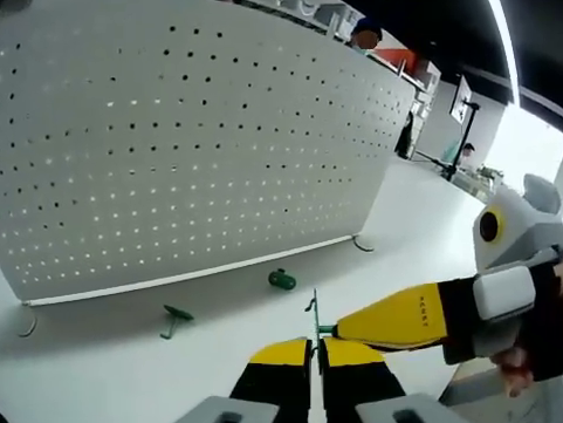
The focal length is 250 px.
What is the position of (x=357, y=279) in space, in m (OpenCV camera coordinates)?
(0.142, 0.129, 0.441)

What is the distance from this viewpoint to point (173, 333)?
0.894 ft

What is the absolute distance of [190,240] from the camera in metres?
0.33

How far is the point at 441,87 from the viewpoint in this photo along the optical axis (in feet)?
13.77

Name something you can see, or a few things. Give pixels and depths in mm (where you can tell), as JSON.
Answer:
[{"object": "white perforated panel", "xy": [171, 150], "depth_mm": 253}, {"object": "plain white table", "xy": [112, 396]}]

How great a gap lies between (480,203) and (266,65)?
1.79 m

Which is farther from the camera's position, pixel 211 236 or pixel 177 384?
pixel 211 236

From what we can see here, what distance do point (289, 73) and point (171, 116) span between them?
0.491 feet

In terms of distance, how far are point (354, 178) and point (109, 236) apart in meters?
0.41

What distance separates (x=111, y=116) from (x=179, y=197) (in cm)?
13.2

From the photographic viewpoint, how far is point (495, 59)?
235.4 cm

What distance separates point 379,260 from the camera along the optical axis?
1.666ft

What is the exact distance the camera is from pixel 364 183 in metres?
0.48

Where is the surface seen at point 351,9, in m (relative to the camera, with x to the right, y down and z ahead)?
(0.723, -2.394, 2.113)

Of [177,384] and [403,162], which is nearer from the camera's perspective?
[177,384]

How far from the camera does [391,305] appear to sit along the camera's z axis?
0.315 feet

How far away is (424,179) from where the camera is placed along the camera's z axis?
4.410ft
